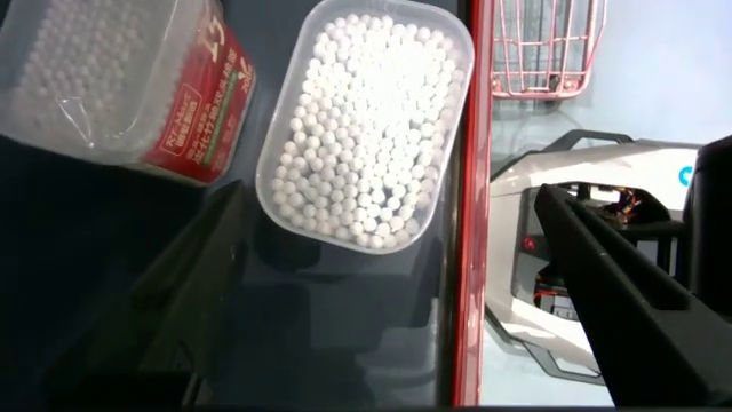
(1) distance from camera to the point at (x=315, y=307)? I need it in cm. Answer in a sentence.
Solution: Measured from the camera, the point at (x=315, y=307) is 20.1 centimeters away.
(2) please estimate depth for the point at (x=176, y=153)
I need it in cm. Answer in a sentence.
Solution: The z-distance from the camera to the point at (x=176, y=153) is 15.8 centimeters.
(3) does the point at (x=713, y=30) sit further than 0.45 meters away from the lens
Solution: yes
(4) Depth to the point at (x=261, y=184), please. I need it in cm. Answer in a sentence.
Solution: The point at (x=261, y=184) lies at roughly 12.8 centimeters from the camera.
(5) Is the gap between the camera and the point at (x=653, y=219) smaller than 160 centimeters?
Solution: yes
